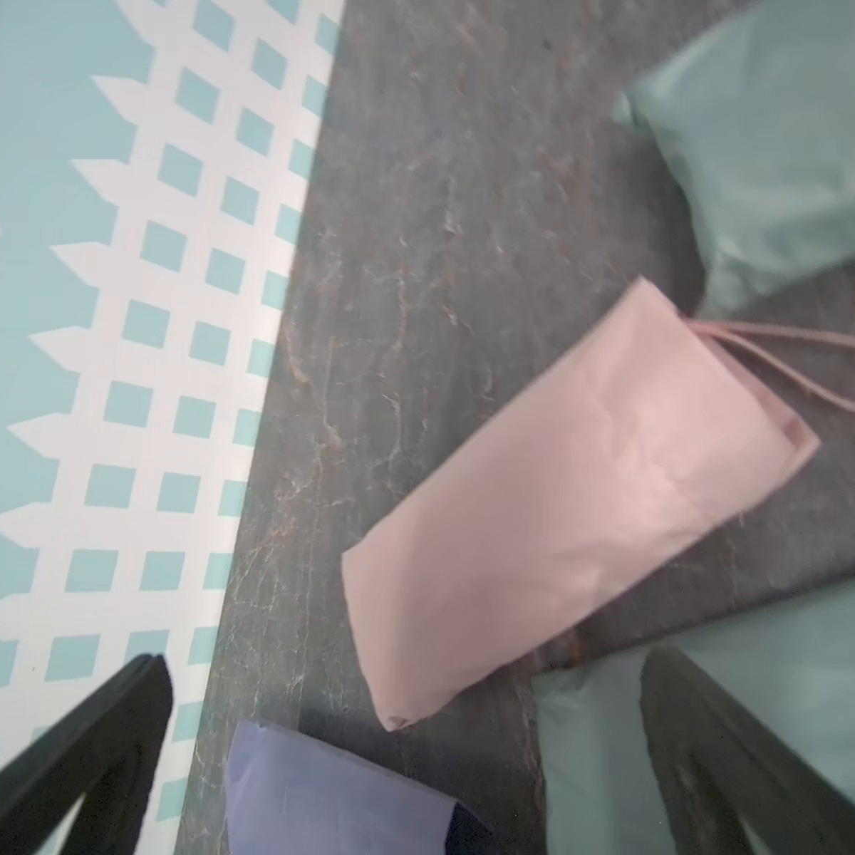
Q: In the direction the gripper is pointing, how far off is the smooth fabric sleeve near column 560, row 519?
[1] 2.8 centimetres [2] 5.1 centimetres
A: [2] 5.1 centimetres
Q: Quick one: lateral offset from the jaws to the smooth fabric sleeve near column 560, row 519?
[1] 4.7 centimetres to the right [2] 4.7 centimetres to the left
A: [1] 4.7 centimetres to the right
